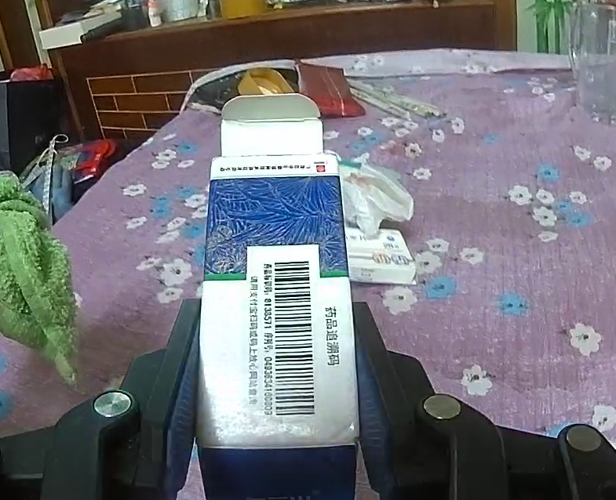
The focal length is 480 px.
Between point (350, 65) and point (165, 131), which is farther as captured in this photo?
point (350, 65)

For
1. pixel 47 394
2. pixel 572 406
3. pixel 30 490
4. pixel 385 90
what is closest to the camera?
pixel 30 490

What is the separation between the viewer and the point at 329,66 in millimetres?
765

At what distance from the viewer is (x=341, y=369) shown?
0.323ft

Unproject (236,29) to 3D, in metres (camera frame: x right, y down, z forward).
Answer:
(-0.154, -0.484, 0.973)

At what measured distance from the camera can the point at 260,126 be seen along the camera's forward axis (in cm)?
14.7

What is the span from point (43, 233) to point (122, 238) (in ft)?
0.847

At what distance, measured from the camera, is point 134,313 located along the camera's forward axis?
340 millimetres

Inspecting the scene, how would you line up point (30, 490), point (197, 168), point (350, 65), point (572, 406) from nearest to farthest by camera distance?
point (30, 490) → point (572, 406) → point (197, 168) → point (350, 65)

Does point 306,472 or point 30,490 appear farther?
point 306,472

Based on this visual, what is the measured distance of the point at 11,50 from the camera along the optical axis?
1278 mm

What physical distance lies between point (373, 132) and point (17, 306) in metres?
0.469

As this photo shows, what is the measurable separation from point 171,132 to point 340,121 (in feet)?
0.744

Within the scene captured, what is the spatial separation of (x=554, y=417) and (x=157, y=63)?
1.147 m

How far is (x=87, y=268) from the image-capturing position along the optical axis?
0.392 m

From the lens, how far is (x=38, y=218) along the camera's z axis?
0.180 metres

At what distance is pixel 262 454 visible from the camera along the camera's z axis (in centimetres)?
9.1

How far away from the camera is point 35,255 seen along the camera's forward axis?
0.169 meters

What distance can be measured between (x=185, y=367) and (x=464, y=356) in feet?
0.735

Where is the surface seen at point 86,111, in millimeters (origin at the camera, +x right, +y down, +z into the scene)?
(-665, -406, 1296)

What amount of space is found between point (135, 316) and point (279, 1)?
2.902ft

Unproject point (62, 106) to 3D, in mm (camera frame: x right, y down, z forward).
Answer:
(-741, -421, 1271)

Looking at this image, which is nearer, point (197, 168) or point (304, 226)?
point (304, 226)
